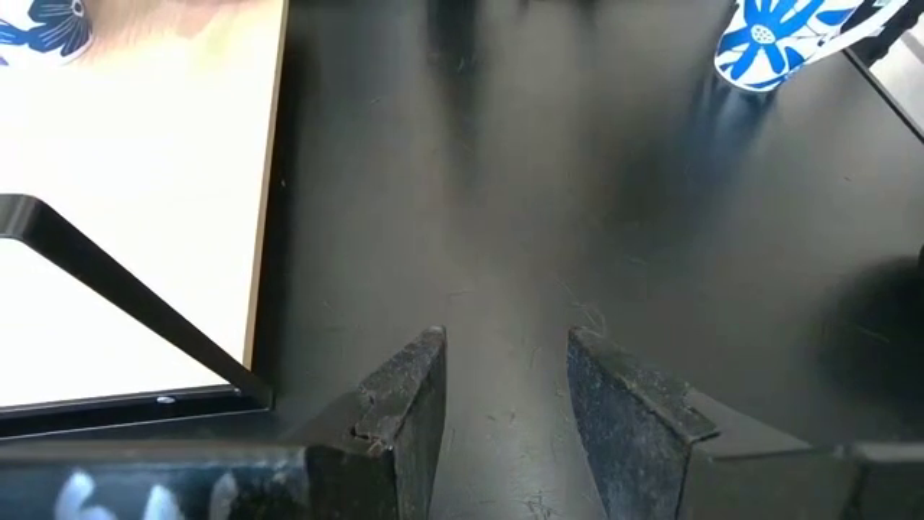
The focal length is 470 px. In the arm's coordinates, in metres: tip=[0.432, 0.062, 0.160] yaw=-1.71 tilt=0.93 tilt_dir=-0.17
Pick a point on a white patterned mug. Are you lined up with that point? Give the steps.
White patterned mug: pixel (46, 29)
Where the gripper would land if lowered vertically: (475, 469)
Gap right in the image: about -0.267 m
Gap up in the image: about 0.237 m
Image right, in the arm's axes = (cos(yaw), sin(yaw)) = (cos(-1.71), sin(-1.71)) = (-0.139, -0.990)
Image up, in the arm's axes = (-sin(yaw), cos(yaw)) = (0.990, -0.139)
Move = gap right * image right + gap up * image up = -0.267 * (-0.139, -0.990) + 0.237 * (0.990, -0.139) = (0.272, 0.231) m
New position = tip + move = (0.432, 0.062) + (0.272, 0.231) = (0.704, 0.293) m
Length of the move = sqrt(0.272^2 + 0.231^2) = 0.357 m
Lined up (within 0.02 m)? 0.357 >= 0.02, so no
